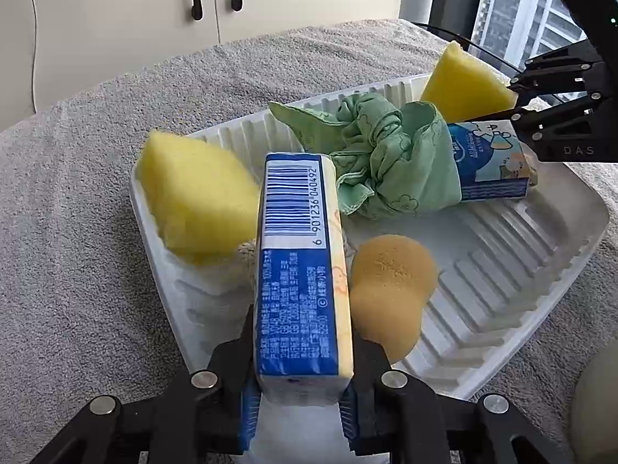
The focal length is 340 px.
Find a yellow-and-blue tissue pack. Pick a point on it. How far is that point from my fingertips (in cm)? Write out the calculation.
Where the fingertips would meet: pixel (294, 316), depth: about 13.1 cm
Yellow-and-blue tissue pack: pixel (303, 274), depth: about 8.6 cm
Ahead = object depth - fingertip depth = 8.6 - 13.1 = -4.5 cm
Right of the fingertips: about 0.2 cm
Down from the fingertips: about -2.3 cm
Straight-line distance = sqrt(ahead^2 + right^2 + down^2) = sqrt((-4.5)^2 + 0.2^2 + (-2.3)^2) = 5.1 cm
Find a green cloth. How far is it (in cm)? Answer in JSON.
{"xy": [386, 159], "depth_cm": 15.3}
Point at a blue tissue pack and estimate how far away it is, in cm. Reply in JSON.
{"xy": [490, 159], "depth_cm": 16.5}
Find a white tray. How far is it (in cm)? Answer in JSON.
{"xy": [545, 257], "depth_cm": 17.3}
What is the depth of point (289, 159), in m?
0.115
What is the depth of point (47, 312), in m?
0.149
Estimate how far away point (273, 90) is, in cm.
27.8
